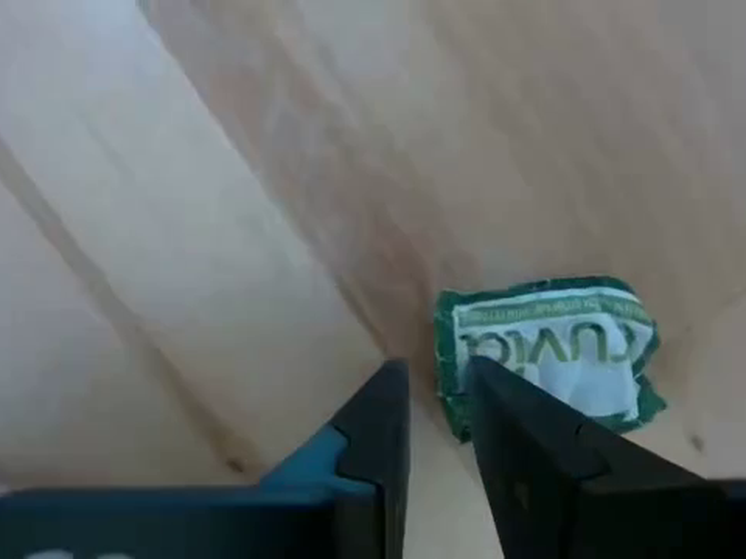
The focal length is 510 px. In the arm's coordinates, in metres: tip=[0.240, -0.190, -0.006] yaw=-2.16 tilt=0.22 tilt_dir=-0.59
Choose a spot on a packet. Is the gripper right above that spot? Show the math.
Packet: at (547, 356)
Where the gripper would land: (434, 373)
Offset right in the image ≈ 0.023 m
Offset up in the image ≈ 0.005 m
Image right, in the arm's axes = (cos(yaw), sin(yaw)) = (cos(-2.16), sin(-2.16)) = (-0.556, -0.831)
Image up, in the arm's axes = (-sin(yaw), cos(yaw)) = (0.831, -0.556)
Move = offset right × image right + offset up × image up = 0.023 × (-0.556, -0.831) + 0.005 × (0.831, -0.556) = (-0.009, -0.022) m
Goal = tip + move = (0.240, -0.190) + (-0.009, -0.022) = (0.231, -0.212) m
Distance to move = √((-0.009)² + (-0.022)²) = 0.024 m
Lined up (within 0.02 m)? 0.024 ≥ 0.02, so no
